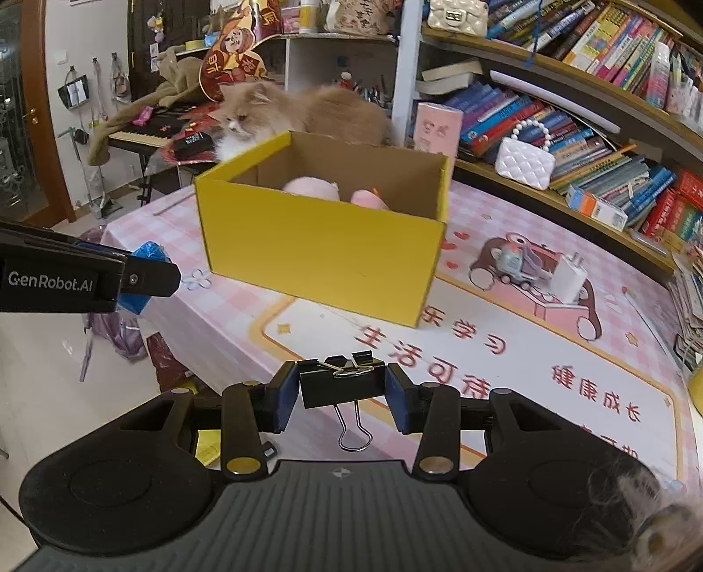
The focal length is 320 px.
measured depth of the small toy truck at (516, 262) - 37.1 centimetres
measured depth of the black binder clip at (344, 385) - 12.4 centimetres
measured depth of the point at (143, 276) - 13.4 centimetres
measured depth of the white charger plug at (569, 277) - 35.1 centimetres
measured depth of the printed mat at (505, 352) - 30.0 centimetres
